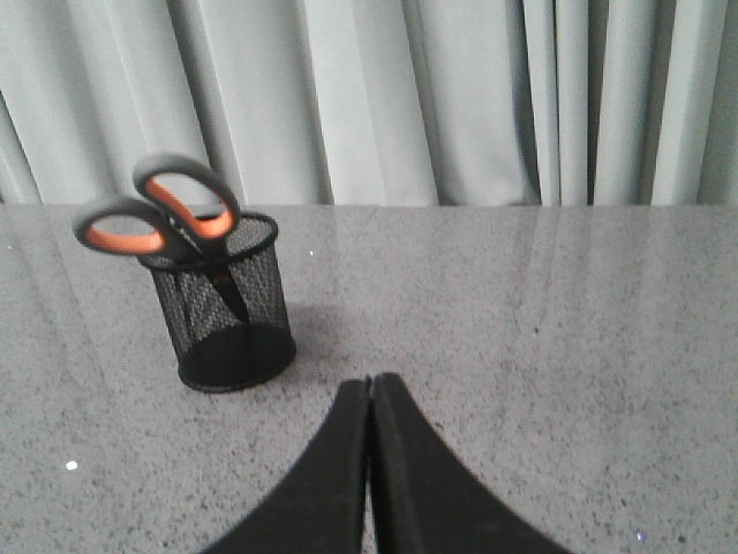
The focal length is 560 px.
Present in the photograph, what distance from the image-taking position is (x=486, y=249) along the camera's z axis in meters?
0.53

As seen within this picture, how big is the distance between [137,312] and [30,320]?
0.09m

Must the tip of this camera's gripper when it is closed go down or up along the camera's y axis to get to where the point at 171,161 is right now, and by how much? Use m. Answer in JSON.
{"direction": "up", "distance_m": 0.080}

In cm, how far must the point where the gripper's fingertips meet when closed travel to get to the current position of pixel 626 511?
20.4

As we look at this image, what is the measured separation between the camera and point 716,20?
1.716 ft

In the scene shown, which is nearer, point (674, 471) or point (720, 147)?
point (674, 471)

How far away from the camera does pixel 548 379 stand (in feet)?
1.16

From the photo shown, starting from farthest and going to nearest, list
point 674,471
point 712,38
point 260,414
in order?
point 712,38 → point 260,414 → point 674,471

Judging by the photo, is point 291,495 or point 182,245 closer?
point 291,495

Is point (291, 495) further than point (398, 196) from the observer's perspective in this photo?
No

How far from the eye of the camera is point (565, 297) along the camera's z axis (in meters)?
0.44

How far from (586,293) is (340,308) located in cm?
19.3

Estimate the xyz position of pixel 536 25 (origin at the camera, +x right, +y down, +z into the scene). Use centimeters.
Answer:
(16.2, -23.7, 56.5)

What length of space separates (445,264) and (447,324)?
10.3 centimetres

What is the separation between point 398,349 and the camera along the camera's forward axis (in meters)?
0.40

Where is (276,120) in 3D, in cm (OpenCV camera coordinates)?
(-11.6, -17.2, 67.5)

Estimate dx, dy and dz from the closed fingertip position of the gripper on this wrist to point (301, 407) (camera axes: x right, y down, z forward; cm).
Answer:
(-4.5, 5.6, 23.2)

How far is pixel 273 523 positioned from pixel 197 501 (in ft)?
0.84

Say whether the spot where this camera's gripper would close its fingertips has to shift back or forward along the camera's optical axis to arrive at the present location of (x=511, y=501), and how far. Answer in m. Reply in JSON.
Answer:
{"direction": "forward", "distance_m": 0.157}

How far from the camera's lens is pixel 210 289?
336 millimetres

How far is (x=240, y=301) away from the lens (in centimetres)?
34.8

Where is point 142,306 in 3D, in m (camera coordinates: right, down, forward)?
(-0.199, 0.036, 0.488)

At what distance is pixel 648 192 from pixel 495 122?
18.7 cm

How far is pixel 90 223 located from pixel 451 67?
0.46 metres

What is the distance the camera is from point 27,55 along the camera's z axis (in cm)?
72.4

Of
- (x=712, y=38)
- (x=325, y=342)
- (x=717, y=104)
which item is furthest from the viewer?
(x=717, y=104)

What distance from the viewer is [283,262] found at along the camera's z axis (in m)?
0.55
